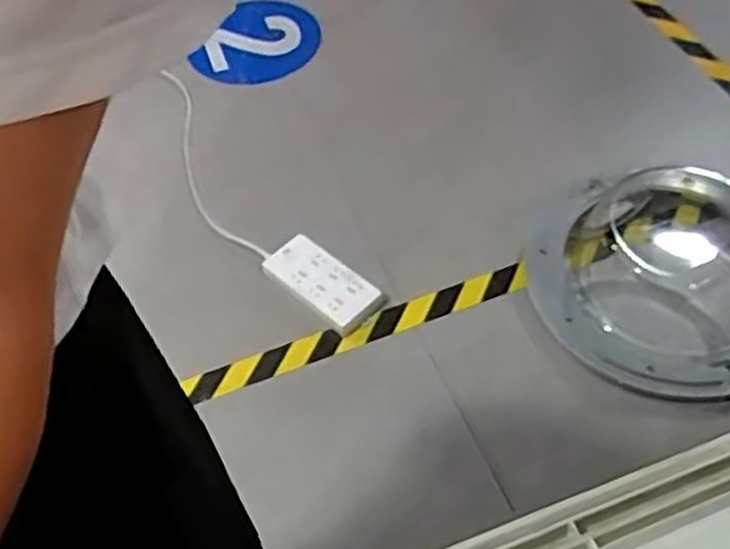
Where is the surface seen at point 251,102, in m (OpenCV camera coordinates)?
(-0.240, -0.360, 1.744)

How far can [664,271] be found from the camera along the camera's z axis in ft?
3.797

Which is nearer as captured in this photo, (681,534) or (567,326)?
(681,534)

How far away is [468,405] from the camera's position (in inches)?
46.74

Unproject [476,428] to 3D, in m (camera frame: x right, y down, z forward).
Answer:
(0.154, 0.214, 1.164)

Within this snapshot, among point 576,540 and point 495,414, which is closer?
point 576,540

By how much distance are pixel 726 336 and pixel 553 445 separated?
32.0 cm

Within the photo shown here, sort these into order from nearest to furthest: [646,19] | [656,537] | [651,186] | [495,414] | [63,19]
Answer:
[63,19], [656,537], [495,414], [651,186], [646,19]

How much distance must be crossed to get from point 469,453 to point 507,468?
0.055 m

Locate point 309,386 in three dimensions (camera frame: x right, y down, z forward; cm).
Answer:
(-8.4, 16.9, 124.6)

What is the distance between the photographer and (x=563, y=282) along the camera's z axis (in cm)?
129.5

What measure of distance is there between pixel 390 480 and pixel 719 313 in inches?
21.51

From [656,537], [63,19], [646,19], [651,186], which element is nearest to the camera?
[63,19]

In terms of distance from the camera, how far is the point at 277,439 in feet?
3.950

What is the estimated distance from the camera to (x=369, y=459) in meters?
1.175

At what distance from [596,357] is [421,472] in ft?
0.995

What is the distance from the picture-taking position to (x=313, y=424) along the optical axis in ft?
3.995

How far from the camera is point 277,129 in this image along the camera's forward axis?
1669 mm

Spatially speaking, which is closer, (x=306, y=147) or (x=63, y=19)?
(x=63, y=19)

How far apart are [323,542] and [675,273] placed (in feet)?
2.002

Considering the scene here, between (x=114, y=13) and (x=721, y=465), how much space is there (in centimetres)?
25.0

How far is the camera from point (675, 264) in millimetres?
1150

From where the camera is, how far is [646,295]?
126.9 cm
